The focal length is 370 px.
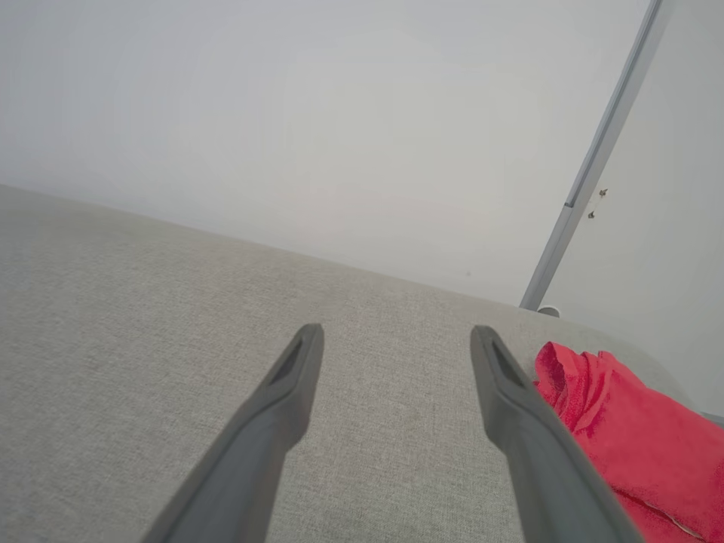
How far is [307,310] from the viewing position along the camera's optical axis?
1.137 ft

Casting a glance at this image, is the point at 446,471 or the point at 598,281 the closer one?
the point at 446,471

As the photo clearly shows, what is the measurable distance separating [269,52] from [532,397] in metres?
0.566

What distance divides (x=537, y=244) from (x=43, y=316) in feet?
1.966

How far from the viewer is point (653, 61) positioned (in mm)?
503

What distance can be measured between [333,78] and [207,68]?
18.2 centimetres

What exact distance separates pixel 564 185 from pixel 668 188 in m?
0.221

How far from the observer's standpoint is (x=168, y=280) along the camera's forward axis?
1.157ft

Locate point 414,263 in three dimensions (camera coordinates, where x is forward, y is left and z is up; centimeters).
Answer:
(61.9, -8.8, 1.3)

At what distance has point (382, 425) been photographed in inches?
9.90

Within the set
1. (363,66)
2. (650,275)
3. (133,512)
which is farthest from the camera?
(650,275)

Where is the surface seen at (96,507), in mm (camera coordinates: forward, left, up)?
(191, 133, -119)

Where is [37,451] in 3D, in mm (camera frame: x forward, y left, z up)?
(208, 177, -98)

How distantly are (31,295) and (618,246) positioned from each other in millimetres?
801

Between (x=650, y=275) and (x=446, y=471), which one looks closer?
(x=446, y=471)

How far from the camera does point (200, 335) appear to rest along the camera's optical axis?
297mm

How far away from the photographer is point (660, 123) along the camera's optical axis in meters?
0.540

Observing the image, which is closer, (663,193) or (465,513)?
(465,513)

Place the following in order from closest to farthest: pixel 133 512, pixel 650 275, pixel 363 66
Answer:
pixel 133 512, pixel 363 66, pixel 650 275

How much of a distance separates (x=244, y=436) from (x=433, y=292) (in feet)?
1.223

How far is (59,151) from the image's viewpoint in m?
0.630

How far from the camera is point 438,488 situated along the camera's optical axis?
0.726 feet

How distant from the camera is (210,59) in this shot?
531 millimetres
